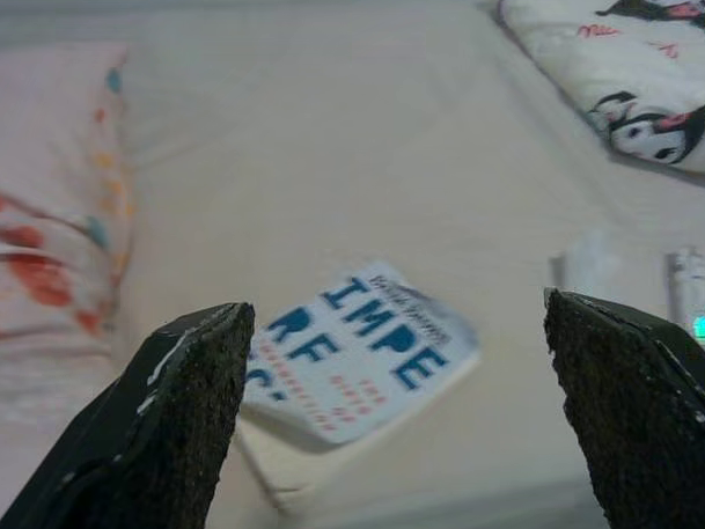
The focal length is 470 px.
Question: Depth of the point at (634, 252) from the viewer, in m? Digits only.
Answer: 0.50

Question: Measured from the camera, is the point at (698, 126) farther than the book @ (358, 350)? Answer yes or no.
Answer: Yes

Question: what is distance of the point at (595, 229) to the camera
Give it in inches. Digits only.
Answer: 20

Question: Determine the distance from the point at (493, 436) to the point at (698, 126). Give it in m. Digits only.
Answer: 0.43

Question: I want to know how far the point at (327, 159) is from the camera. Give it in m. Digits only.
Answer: 0.58

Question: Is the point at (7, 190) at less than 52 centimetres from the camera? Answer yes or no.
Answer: Yes

